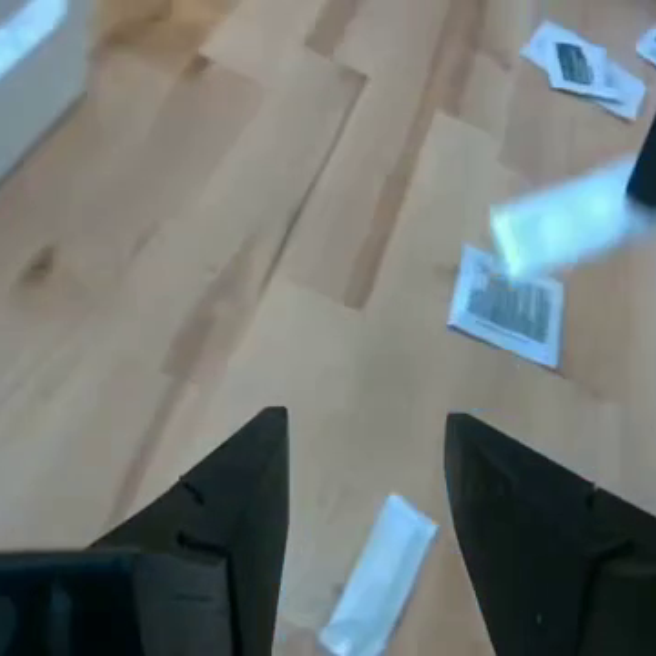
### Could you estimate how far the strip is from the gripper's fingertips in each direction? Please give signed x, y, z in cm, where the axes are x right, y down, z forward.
(1.1, 6.6, 10.2)

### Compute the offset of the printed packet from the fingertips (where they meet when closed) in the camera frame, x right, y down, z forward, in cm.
(8.2, -3.1, 17.6)

